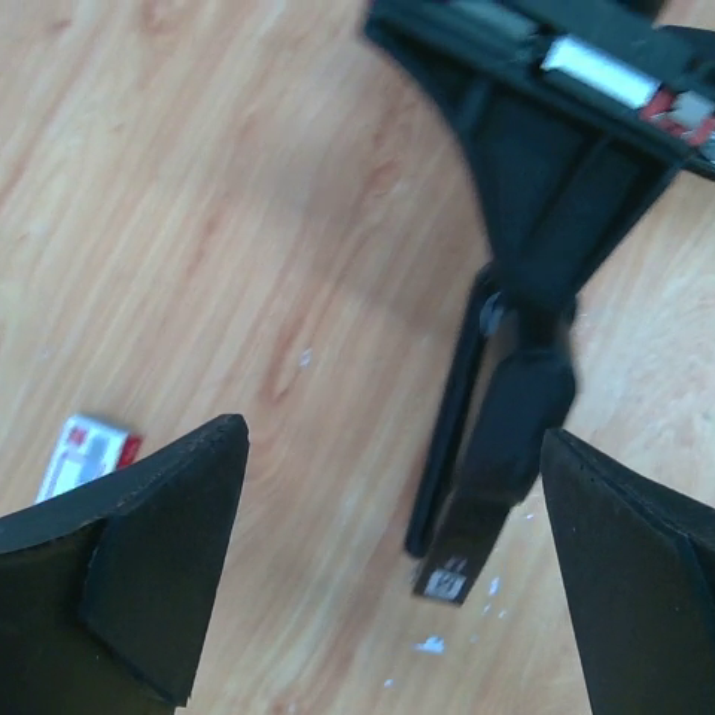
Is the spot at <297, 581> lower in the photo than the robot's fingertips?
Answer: Yes.
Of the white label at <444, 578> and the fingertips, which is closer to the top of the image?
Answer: The fingertips are closer to the top edge than the white label at <444, 578>.
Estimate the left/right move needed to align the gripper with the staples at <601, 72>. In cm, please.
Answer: Just about 5.3 centimetres right.
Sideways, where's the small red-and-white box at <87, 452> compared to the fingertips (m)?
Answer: 0.167 metres left.
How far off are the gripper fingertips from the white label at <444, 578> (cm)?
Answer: Around 11.6 centimetres to the white label at <444, 578>.
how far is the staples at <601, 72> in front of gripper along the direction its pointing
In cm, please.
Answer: The staples at <601, 72>: 7.5 centimetres.
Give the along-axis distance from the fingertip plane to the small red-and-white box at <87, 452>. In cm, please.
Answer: Approx. 7.9 centimetres.
